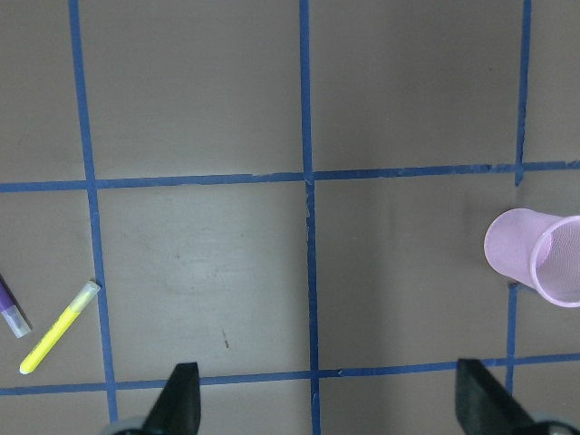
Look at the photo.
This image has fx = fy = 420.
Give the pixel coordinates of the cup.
(534, 256)
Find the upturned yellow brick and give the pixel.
not in this picture
